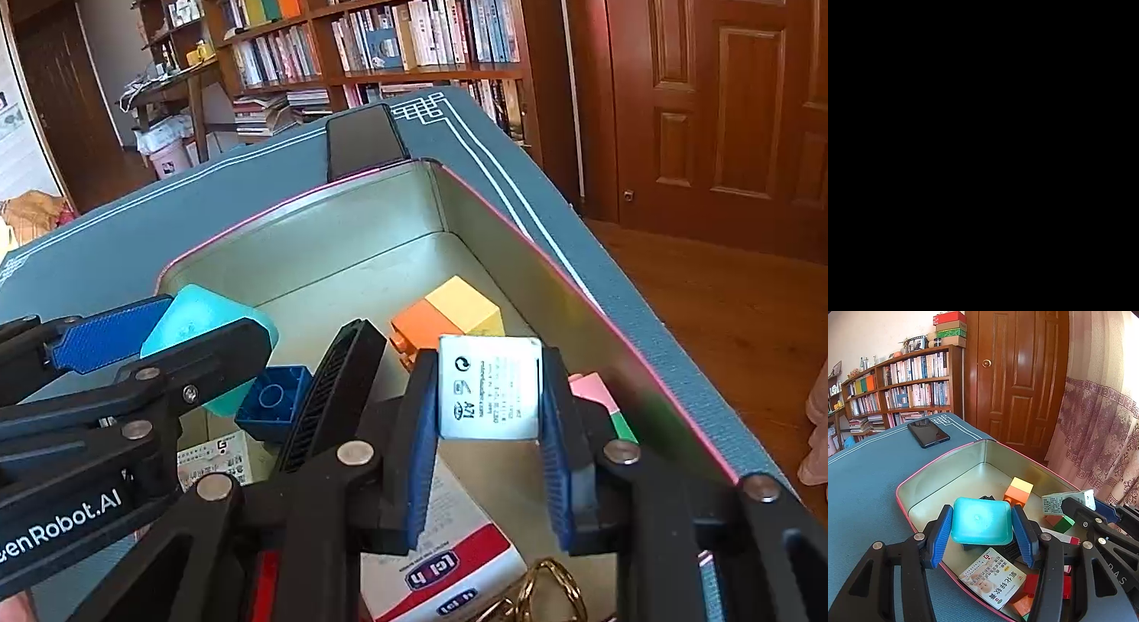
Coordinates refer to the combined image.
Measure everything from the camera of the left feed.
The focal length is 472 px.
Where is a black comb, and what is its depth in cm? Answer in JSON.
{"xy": [327, 394], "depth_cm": 17.2}
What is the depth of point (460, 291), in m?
0.205
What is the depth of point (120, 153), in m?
3.879
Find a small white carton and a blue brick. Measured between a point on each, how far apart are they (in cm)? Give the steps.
Small white carton: pixel (489, 388), depth ~ 10.3 cm
Blue brick: pixel (276, 402), depth ~ 19.2 cm
Gap in the image plane ~ 10.5 cm
Depth gap = 19.2 - 10.3 = 8.9 cm
Total distance = sqrt(gap in the image plane**2 + depth gap**2) = sqrt(10.5**2 + 8.9**2) = 13.8 cm
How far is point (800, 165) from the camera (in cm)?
103.7
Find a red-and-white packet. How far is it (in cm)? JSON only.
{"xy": [442, 562], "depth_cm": 11.0}
